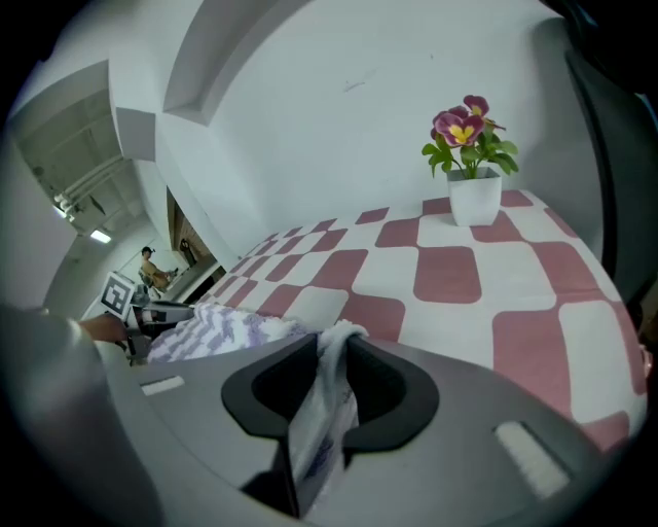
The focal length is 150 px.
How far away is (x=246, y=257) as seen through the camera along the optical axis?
547 mm

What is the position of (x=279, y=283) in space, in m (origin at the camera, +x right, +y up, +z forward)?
(-0.094, -0.042, 0.275)

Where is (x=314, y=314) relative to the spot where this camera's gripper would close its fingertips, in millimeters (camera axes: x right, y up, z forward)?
(-13, -11, 72)

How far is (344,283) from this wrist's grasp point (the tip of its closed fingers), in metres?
0.100

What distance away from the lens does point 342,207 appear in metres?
0.439

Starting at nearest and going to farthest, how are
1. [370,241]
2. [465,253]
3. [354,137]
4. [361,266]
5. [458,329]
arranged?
[458,329], [465,253], [361,266], [370,241], [354,137]

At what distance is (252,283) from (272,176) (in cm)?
37.2

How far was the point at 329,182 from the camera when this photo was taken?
408 millimetres

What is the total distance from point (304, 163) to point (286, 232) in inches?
10.61

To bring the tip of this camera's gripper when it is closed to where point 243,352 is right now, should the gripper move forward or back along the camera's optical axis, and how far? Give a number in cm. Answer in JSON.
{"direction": "back", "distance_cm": 3.8}

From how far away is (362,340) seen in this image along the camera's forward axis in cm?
9.3

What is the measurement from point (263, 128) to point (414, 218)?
49.9cm

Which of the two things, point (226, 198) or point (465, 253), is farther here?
point (226, 198)

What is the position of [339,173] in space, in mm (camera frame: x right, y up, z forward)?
(24, 232, 378)

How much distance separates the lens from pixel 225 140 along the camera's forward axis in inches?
17.62

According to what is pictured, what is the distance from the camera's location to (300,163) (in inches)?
15.90

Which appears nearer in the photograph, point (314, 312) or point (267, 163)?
point (314, 312)

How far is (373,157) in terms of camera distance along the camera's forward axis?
1.040 feet

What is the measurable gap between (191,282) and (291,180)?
1.100 metres

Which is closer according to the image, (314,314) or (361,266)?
(314,314)

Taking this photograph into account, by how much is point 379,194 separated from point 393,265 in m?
0.254

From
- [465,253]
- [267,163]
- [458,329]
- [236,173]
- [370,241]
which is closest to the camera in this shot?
[458,329]

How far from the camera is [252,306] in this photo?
0.824 ft

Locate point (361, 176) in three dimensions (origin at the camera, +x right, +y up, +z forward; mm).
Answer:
(78, 213, 359)

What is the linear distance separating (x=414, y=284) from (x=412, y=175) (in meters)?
0.283

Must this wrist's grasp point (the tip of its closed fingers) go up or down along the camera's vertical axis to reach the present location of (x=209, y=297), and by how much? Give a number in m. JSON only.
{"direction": "down", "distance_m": 0.057}

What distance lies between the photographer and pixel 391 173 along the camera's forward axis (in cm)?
32.3
